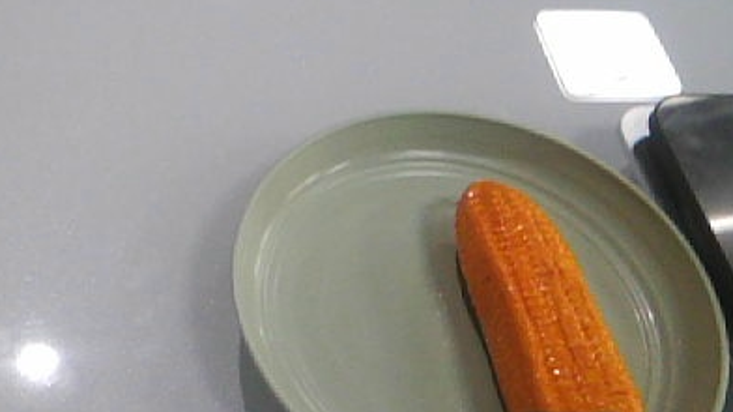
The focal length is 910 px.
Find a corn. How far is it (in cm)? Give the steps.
Pixel: (556, 360)
Endpoints: (485, 339), (590, 291)
Apparent size = √((590 − 485)² + (339 − 291)²) = 115 px
Actual size ≈ 4.4 cm
Depth = focal length × actual size ÷ apparent size = 910 × 4.4 ÷ 115 = 34.8 cm
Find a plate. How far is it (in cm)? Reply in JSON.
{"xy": [361, 339], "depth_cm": 37.4}
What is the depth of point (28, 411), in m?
0.350
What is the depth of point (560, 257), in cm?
36.4
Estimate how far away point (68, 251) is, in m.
0.398
